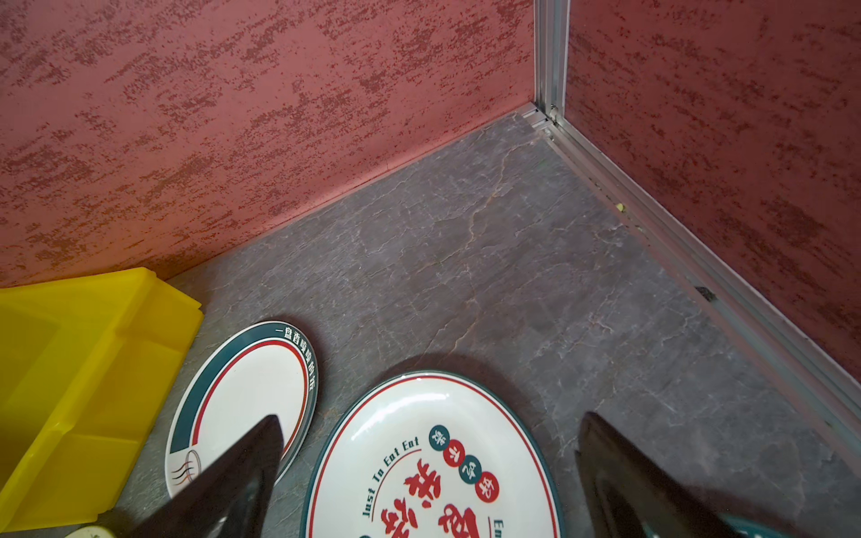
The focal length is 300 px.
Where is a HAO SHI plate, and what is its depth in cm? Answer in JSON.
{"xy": [432, 462], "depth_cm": 25.6}
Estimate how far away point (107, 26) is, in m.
0.301
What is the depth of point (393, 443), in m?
0.272
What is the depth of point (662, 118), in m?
0.319
